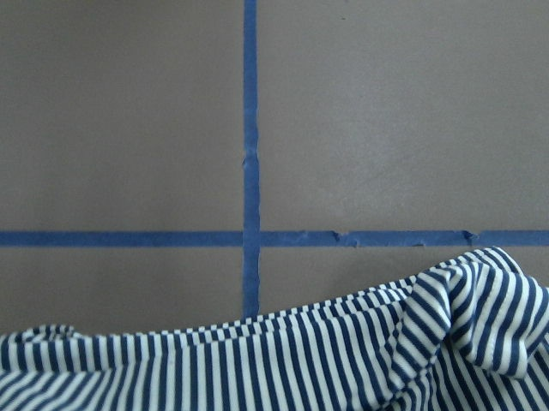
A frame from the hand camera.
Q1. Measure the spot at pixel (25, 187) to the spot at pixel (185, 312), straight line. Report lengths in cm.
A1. Roughly 12.8 centimetres.

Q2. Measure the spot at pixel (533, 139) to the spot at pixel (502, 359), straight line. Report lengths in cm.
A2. Roughly 16.5 centimetres.

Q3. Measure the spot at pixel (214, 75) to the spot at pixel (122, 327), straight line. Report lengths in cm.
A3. Roughly 17.9 centimetres.

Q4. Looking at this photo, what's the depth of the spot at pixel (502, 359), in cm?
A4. 17.5 centimetres from the camera.

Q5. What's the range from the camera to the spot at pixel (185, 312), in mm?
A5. Looks like 212 millimetres.

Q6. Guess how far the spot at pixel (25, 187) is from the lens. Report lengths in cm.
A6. That's 24.1 centimetres.

